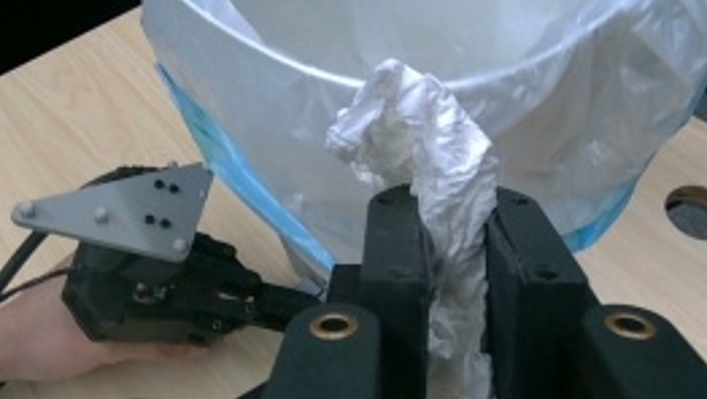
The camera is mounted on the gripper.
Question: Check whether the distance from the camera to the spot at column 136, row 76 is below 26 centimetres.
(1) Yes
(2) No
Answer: (2)

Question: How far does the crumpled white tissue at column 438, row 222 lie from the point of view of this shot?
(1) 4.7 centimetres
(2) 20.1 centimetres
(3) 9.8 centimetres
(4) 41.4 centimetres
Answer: (3)

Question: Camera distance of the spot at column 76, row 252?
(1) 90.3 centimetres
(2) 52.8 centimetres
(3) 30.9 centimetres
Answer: (3)

